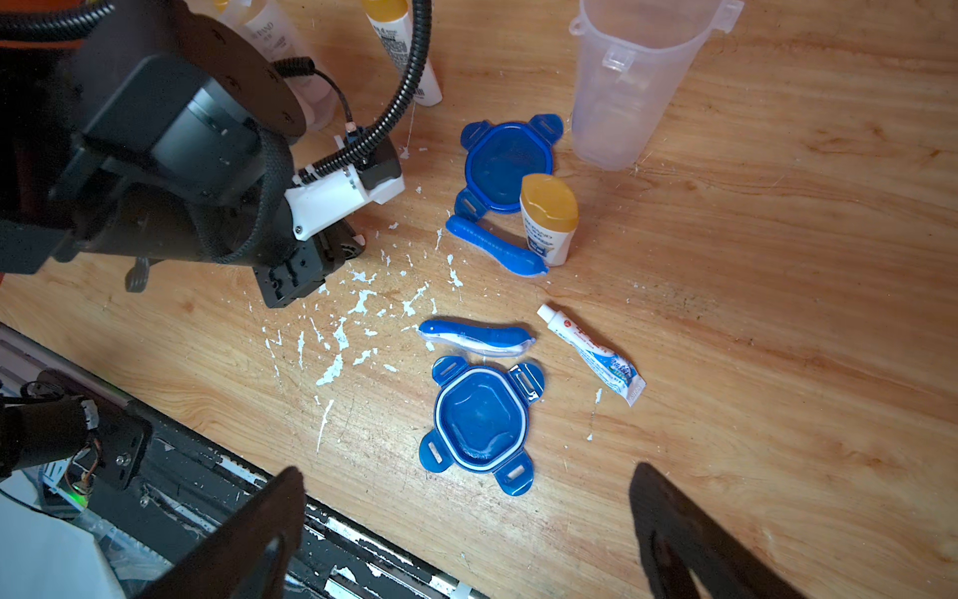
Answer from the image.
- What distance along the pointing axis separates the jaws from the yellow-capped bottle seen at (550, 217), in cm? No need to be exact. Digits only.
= 14
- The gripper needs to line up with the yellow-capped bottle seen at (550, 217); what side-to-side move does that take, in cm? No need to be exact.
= right by 5
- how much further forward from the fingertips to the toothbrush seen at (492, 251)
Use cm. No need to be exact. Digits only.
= 23
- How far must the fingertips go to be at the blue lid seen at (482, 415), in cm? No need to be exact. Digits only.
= 22
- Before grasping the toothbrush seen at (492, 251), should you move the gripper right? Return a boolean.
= true
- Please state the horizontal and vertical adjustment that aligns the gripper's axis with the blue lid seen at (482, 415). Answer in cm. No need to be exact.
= right by 1, then down by 14
